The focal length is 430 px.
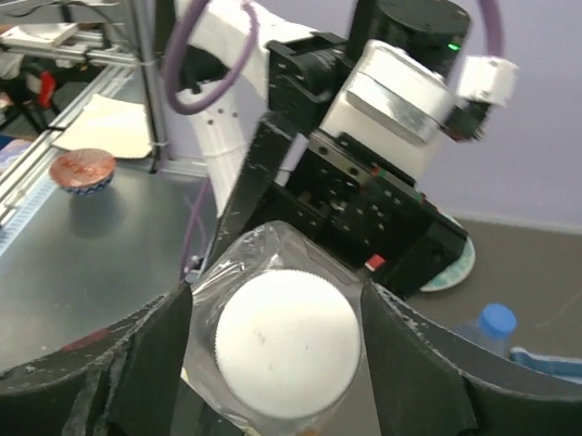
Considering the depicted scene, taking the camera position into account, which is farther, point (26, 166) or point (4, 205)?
point (26, 166)

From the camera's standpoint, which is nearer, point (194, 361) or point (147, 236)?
point (194, 361)

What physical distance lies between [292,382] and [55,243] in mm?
755

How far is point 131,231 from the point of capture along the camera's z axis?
2.538ft

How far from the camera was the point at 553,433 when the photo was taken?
0.160ft

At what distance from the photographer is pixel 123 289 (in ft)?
2.23

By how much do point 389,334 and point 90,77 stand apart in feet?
4.56

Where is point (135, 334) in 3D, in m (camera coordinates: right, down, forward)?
(-0.035, 0.026, 0.095)

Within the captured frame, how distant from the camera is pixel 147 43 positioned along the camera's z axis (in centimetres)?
75.6

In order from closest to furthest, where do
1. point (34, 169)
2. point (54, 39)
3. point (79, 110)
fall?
point (34, 169), point (79, 110), point (54, 39)

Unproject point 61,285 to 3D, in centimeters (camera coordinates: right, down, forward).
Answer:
(-37.2, 11.0, 67.7)

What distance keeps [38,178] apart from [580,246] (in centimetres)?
108.2

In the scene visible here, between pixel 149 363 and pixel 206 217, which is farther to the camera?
pixel 206 217

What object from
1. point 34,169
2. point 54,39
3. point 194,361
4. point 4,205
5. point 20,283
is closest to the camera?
point 194,361

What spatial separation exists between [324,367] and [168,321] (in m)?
0.04

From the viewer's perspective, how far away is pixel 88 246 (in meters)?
0.74

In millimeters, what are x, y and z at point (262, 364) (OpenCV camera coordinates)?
(-8, 39, 111)

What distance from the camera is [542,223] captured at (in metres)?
0.87

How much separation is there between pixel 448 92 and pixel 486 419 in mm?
145

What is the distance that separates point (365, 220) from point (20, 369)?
0.616 ft

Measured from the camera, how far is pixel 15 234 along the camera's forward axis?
74.7 cm

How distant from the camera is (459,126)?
18.0 centimetres

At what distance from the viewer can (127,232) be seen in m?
0.77
